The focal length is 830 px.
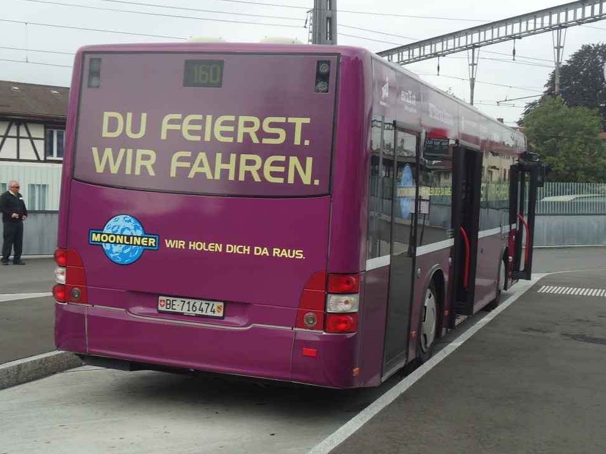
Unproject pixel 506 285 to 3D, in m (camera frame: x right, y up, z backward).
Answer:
(3.46, -0.99, -14.24)

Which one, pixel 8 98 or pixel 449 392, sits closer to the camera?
pixel 449 392

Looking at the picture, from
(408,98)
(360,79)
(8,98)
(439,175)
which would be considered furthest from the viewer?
(8,98)

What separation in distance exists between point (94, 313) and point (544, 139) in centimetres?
5035

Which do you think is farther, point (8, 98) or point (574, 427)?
point (8, 98)

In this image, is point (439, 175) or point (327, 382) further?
point (439, 175)

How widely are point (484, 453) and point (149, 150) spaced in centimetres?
319

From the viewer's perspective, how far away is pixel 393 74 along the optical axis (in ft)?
21.5

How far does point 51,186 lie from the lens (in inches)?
826

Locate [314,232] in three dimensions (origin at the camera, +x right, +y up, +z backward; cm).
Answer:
(8, -4, -581)

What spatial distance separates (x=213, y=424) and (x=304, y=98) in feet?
8.14

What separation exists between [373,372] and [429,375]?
5.77 feet

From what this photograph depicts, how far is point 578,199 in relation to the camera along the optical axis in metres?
30.9

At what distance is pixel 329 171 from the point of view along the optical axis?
19.0 feet

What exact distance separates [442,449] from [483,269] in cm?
611

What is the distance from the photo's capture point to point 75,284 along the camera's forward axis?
253 inches

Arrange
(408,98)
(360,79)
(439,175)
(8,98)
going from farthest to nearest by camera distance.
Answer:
(8,98), (439,175), (408,98), (360,79)

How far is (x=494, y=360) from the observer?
8.97 meters

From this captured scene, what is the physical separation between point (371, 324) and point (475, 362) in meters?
2.94

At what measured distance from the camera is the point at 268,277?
19.4 ft

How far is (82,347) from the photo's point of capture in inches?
253

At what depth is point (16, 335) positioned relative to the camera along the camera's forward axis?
8.97 metres

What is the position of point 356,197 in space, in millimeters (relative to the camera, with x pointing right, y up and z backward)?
(371, 208, -5784)
